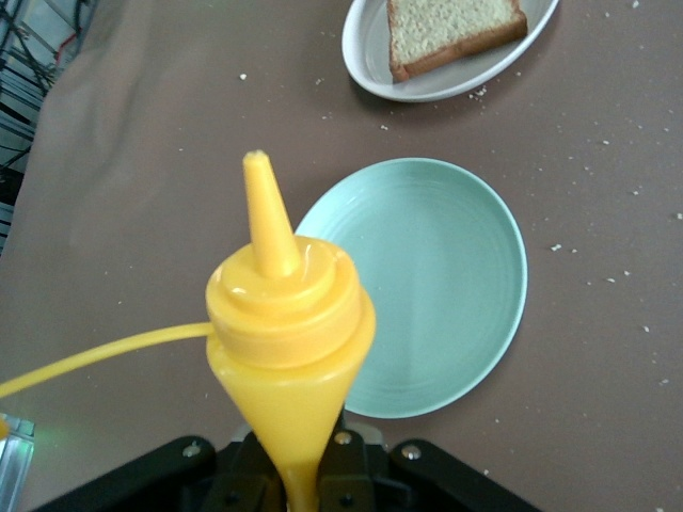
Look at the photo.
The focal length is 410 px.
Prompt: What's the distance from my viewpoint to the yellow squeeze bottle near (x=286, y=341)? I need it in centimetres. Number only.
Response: 9.0

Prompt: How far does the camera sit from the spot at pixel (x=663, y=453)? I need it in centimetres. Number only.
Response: 22.6

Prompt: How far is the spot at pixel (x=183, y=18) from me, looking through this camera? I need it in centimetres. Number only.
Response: 64.2

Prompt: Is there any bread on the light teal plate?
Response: No, the teal plate is empty.

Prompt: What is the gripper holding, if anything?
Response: A yellow squeeze bottle

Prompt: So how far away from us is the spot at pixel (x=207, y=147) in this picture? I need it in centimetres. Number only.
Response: 51.1

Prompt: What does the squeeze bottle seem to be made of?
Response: It seems to be made of plastic.

